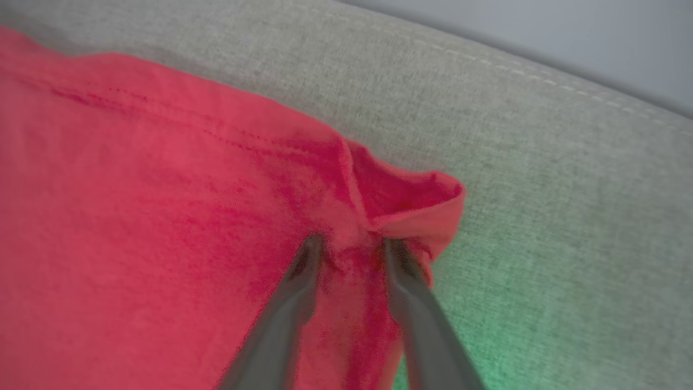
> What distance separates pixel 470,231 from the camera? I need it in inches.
4.5
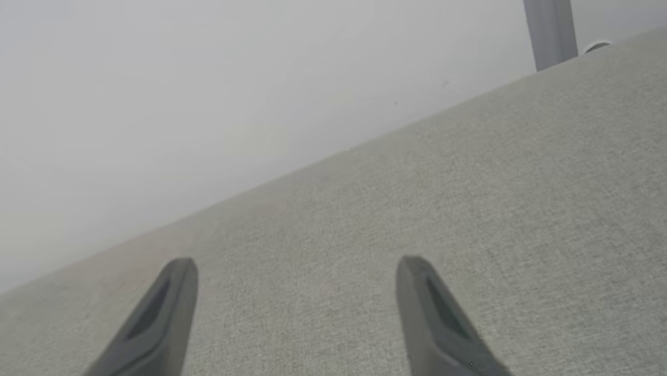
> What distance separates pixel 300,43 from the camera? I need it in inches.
20.9
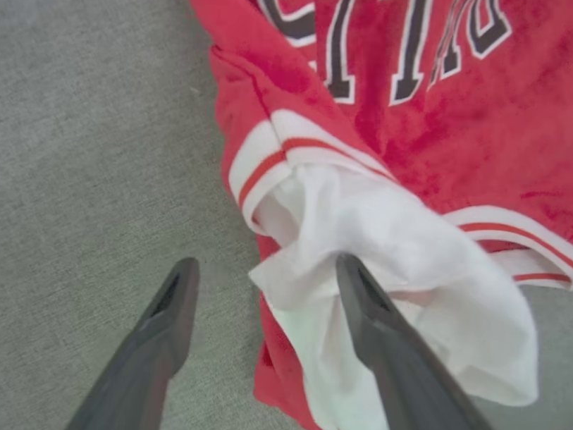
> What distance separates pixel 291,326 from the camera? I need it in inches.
4.7
